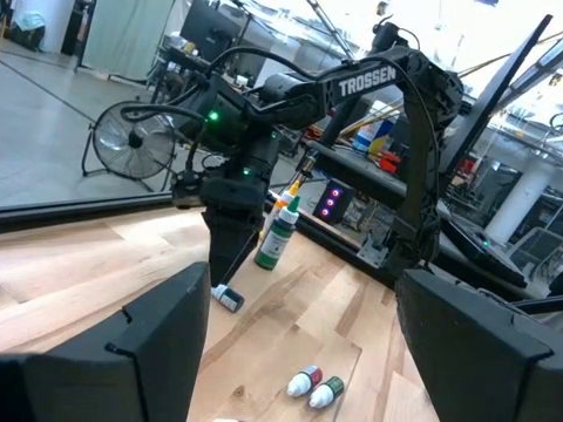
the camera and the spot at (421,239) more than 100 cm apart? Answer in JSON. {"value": false}
